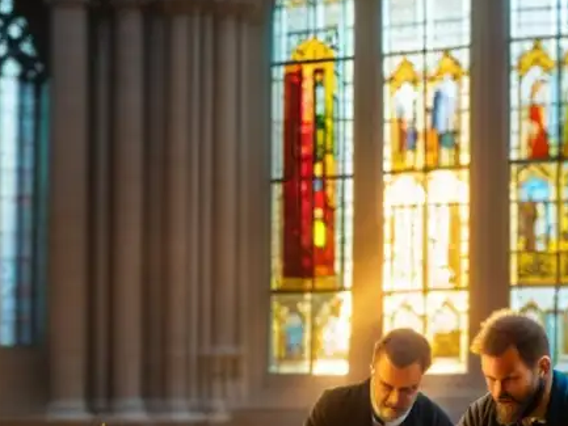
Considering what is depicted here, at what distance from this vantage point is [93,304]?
12.5 metres

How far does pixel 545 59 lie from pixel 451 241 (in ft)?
4.58

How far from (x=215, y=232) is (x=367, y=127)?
4.30 feet

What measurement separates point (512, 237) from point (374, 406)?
6710 millimetres

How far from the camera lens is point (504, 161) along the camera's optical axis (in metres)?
12.0

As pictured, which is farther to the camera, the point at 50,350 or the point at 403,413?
the point at 50,350

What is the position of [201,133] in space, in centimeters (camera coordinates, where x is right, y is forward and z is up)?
(-58, 1264, 56)

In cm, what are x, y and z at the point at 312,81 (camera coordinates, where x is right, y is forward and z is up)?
(21, 1288, 95)

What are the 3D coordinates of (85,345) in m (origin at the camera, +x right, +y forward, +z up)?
(-1.35, 12.29, -0.91)

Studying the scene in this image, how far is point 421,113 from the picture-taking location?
12366mm

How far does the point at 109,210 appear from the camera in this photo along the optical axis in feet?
41.2

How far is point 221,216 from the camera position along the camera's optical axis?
1264 cm

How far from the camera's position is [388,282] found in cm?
1236

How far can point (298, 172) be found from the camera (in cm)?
1286

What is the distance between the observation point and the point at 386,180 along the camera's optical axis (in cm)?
1244

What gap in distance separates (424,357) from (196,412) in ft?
23.9

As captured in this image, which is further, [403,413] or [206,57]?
[206,57]

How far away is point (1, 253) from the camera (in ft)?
43.6

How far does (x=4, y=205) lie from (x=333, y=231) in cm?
253

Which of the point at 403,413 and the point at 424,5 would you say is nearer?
the point at 403,413

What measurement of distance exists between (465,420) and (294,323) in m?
8.06
